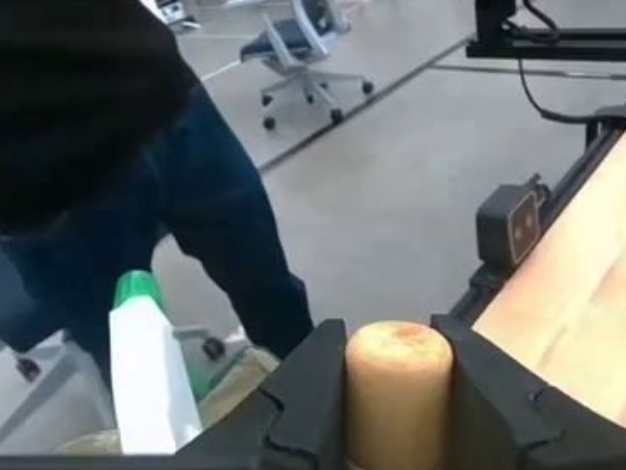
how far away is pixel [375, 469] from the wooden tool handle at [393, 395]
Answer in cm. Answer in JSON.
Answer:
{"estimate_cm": 1.3}
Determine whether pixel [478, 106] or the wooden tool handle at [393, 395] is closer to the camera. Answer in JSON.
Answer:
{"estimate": "wooden tool handle at [393, 395]"}
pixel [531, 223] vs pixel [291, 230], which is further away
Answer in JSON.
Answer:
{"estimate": "pixel [291, 230]"}
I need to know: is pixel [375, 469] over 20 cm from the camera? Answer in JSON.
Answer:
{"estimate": false}
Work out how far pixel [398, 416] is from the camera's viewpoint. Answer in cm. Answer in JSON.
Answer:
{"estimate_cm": 8.3}
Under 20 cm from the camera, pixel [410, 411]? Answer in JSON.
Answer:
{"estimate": true}
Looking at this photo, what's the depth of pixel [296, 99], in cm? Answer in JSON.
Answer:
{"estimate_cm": 348.2}
